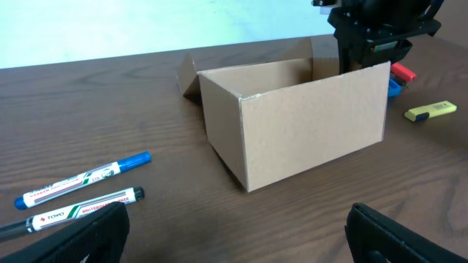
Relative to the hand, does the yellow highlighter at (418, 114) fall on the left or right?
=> right
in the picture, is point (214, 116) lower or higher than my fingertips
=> higher
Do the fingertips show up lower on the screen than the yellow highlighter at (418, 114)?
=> yes
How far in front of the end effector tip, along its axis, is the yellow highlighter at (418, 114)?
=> 31 centimetres
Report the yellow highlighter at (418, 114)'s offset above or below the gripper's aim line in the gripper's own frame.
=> down: 8 centimetres
